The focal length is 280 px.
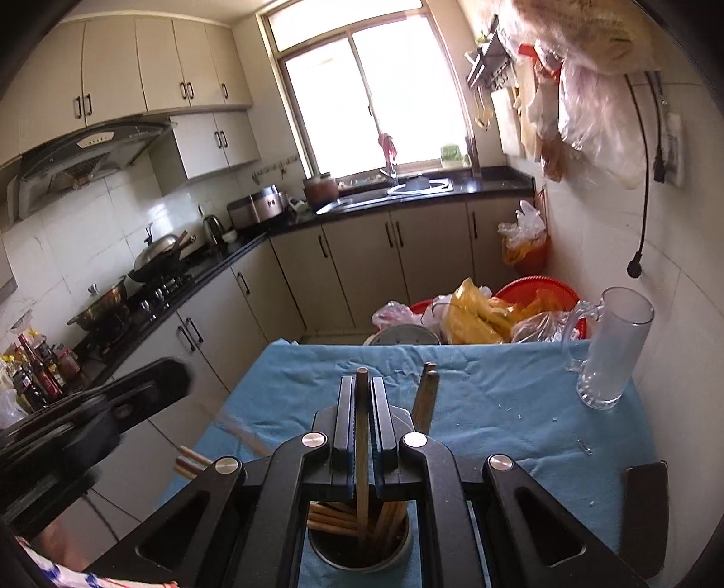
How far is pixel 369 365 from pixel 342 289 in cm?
116.3

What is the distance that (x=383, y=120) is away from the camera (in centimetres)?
152.1

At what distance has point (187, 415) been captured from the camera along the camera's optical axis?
95.3 centimetres

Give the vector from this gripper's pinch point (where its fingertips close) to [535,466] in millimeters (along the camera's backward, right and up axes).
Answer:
(-112, 208, -144)

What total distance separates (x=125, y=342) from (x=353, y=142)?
1.795 metres

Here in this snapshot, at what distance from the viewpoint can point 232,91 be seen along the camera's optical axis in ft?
4.280

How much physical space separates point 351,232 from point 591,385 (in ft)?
4.155

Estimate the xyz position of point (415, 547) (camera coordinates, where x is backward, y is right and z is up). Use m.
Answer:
(-0.212, 0.061, -0.249)

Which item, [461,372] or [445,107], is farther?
[445,107]

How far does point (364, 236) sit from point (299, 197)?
33.12 inches

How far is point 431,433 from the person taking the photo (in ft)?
1.080

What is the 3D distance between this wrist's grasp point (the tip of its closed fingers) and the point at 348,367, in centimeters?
35.6

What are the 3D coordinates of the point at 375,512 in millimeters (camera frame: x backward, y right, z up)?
(-191, 16, -169)

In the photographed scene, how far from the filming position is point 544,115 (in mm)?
467

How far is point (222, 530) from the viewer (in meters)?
0.044

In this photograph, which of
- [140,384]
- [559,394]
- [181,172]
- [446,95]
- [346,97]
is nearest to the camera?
[140,384]

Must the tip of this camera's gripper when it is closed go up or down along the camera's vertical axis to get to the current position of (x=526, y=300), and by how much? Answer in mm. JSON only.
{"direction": "up", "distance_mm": 75}

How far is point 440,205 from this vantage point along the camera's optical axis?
1.167 m

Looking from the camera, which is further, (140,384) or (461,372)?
(461,372)

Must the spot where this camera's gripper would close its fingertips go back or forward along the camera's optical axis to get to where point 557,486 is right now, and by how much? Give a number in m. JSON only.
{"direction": "forward", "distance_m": 0.078}

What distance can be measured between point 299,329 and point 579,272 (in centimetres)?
160.4

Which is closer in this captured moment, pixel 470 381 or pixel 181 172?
pixel 470 381

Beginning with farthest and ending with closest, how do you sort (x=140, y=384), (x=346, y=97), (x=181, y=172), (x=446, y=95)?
(x=346, y=97) → (x=446, y=95) → (x=181, y=172) → (x=140, y=384)

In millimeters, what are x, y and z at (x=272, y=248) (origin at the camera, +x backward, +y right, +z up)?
(-1564, -500, 378)

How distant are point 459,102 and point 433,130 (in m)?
0.280

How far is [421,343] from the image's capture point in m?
0.818

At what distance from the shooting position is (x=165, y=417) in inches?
33.42
